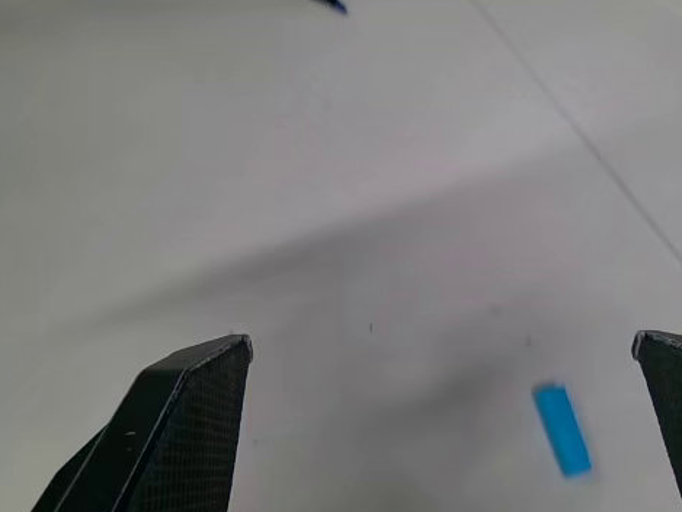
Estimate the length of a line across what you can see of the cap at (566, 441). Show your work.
True size ≈ 3.6 cm
Opposite edges: (545, 383), (580, 476)
Size in the image = √((580 - 545)² + (476 - 383)²) = 99 px
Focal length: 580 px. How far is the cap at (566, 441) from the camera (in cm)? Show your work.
Distance from the camera = focal length × true size / size in the image = 580 × 3.6 / 99 = 21.1 cm
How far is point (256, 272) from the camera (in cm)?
21.4
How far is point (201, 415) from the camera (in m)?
0.078
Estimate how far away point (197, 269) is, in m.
0.209
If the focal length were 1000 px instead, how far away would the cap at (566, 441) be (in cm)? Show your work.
Distance from the camera = focal length × true size / size in the image = 1000 × 3.6 / 99 = 36.4 cm
